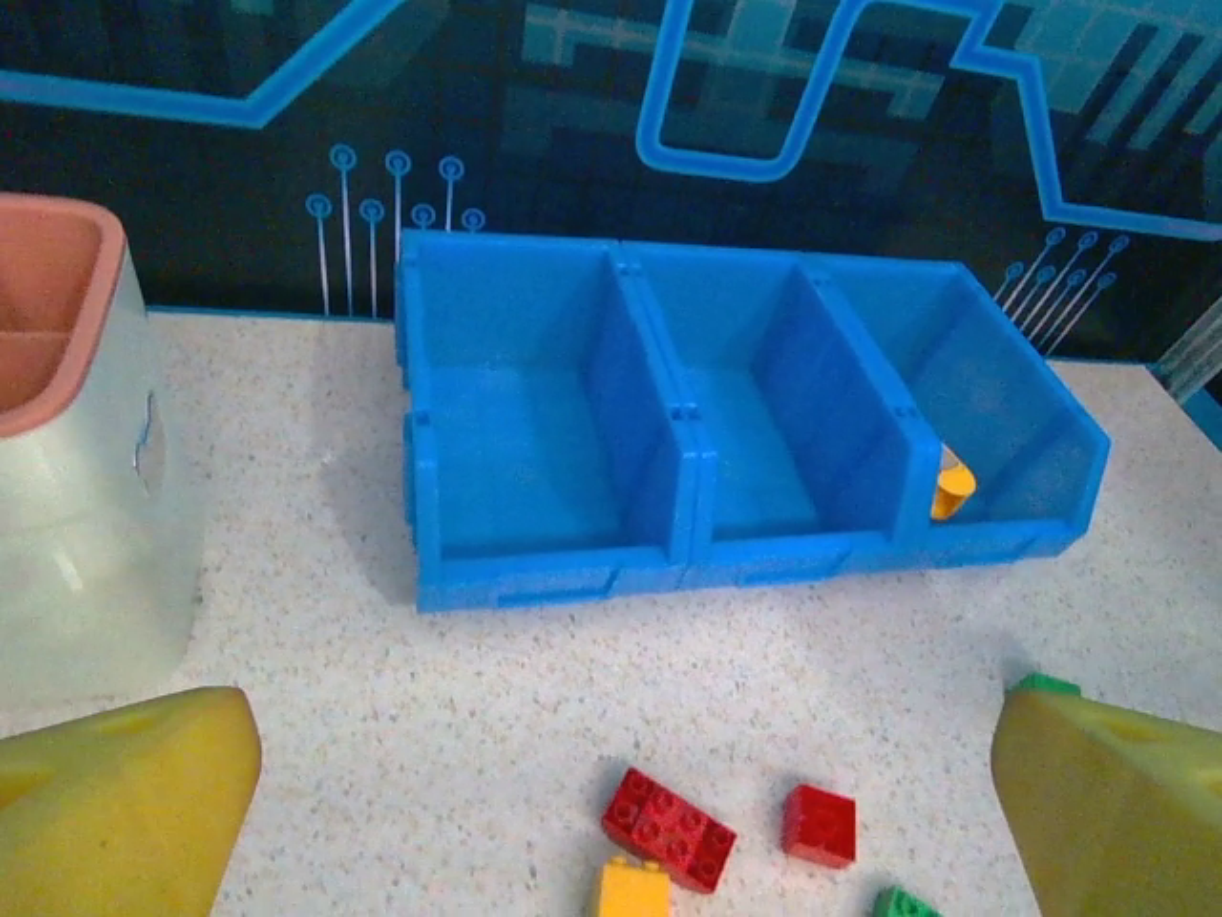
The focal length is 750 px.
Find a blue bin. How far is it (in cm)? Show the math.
Position in the image: (554, 564)
Opposite edges: (406, 422), (673, 407)
Span in pixels = √((673 - 406)² + (422 - 407)²) = 267 px
Physical span ≈ 14.7 cm
Distance from the camera = focal length × physical span / span in pixels = 750 × 14.7 / 267 = 41.3 cm
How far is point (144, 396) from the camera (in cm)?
32.1
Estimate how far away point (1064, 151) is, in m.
0.605
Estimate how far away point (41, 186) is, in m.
0.491
